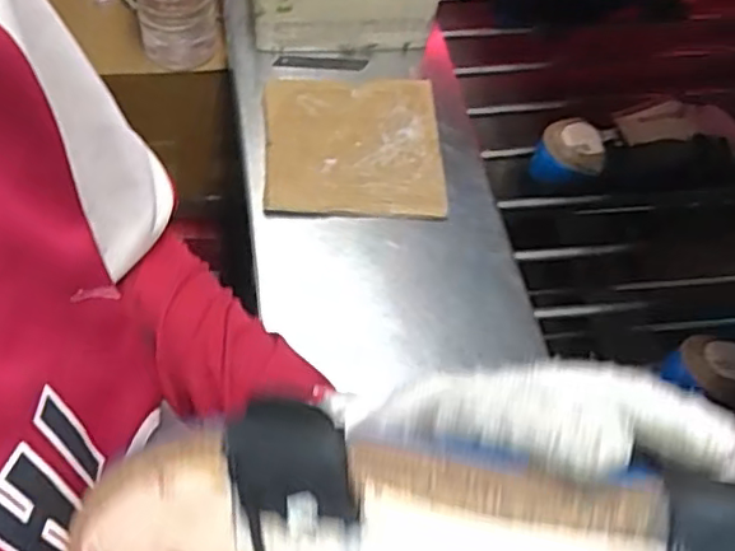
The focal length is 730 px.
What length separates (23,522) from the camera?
226mm

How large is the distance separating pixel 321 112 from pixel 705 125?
0.40 meters

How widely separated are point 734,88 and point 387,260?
575 millimetres

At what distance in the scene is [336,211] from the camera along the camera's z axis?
2.276ft

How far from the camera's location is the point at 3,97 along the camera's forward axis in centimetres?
21.1

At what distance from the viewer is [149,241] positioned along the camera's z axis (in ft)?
1.20

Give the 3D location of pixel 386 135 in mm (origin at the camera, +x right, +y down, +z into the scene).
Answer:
(18, -142, 740)

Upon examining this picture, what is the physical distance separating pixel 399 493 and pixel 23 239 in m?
0.15

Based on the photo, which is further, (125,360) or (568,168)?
(568,168)

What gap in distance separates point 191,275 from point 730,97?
2.739 ft

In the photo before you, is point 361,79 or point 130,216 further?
point 361,79

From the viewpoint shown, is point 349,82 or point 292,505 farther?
point 349,82

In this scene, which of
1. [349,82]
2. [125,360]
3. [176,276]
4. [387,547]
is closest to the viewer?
[387,547]

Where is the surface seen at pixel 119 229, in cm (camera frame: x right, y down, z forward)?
(-12.1, -2.2, 34.5)

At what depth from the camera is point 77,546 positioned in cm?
21.4

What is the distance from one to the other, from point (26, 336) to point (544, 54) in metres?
0.85

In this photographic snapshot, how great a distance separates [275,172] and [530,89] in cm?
43.4

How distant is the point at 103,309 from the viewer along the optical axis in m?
0.29

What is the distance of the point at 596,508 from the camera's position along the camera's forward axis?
19.0 cm

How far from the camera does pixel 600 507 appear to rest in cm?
19.0

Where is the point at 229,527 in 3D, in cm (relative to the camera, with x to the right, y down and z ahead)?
(-3.6, 6.5, 19.0)

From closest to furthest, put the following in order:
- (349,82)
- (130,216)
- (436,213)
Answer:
(130,216)
(436,213)
(349,82)

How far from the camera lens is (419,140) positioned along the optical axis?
0.74m
